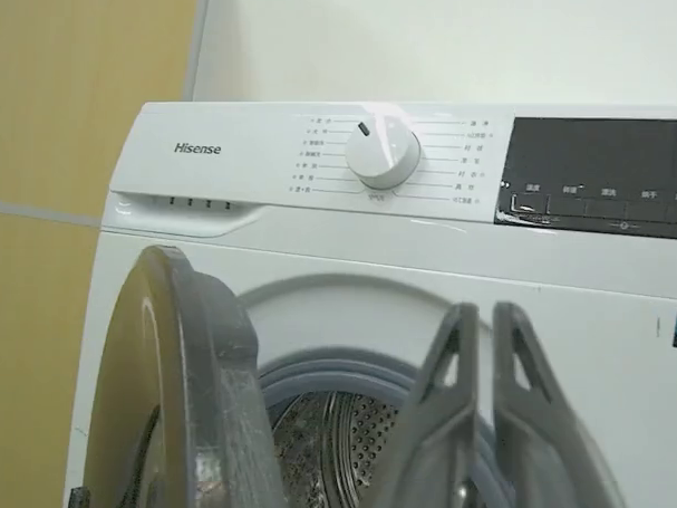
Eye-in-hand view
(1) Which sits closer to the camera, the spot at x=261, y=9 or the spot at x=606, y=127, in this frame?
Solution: the spot at x=606, y=127
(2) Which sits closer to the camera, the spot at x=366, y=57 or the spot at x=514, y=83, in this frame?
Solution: the spot at x=514, y=83
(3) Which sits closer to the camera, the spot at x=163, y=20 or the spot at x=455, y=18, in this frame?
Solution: the spot at x=455, y=18
